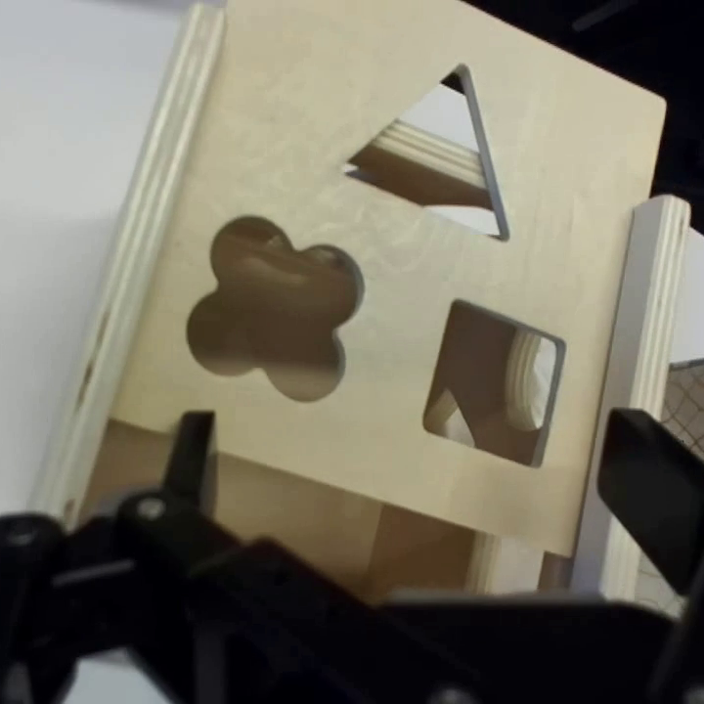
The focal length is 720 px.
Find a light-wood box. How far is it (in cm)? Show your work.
Position in the image: (377, 368)
Edges: (120, 227), (666, 362)
Span in the image = sqrt((666 - 120)^2 + (362 - 227)^2) = 562 px
Real span: about 13.4 cm
Depth = focal length * real span / span in the image = 720 * 13.4 / 562 = 17.2 cm
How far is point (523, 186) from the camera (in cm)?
17.7
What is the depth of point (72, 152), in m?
0.279
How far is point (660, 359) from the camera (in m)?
0.175
